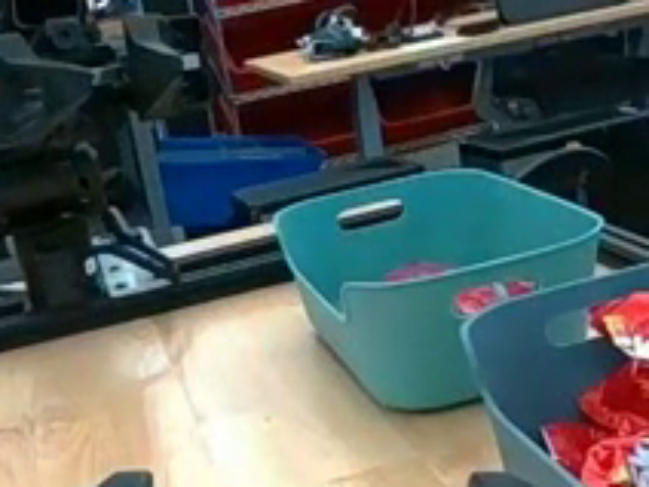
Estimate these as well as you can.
* **additional distance the spot at (7, 338) beyond the spot at (246, 467) (cm):** 22
* **estimated depth of the spot at (240, 93) (cm):** 344
* **the spot at (286, 148) depth estimate (cm):** 301
* **the spot at (62, 191) z distance from camera (cm):** 70
* **line length the spot at (194, 188) to the spot at (7, 338) (cm):** 227
* **point-to-point distance the spot at (381, 47)–the spot at (62, 191) (cm):** 256
